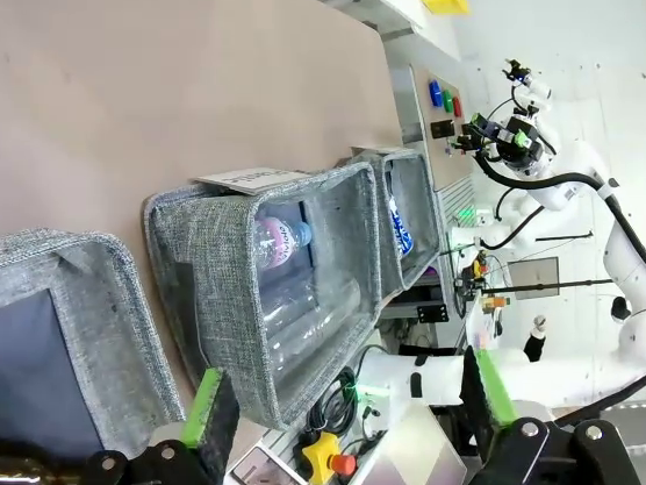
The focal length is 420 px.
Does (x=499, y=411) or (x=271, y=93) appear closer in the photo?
(x=499, y=411)

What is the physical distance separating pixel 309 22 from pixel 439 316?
1.588 metres

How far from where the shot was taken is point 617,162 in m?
2.675

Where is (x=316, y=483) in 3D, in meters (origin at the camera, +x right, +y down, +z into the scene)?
(-0.013, 0.450, 0.701)

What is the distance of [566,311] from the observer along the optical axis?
10.209 ft

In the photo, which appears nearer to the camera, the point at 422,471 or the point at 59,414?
the point at 59,414

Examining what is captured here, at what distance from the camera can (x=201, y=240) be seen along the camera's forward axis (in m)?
0.317

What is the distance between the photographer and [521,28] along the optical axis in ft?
9.023

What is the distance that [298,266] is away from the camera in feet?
1.773

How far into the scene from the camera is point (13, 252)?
18.4 centimetres

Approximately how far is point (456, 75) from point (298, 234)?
125.33 inches

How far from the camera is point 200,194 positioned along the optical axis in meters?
0.415

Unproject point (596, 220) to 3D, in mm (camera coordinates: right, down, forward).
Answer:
(2147, -193, 2828)

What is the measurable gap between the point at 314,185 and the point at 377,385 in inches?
24.46

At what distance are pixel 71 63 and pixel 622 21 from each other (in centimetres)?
348.8

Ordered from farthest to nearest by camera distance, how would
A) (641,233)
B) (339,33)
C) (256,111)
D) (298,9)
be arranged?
(641,233)
(339,33)
(298,9)
(256,111)

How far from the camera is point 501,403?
107 mm

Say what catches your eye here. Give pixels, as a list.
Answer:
- blue can (397, 233)
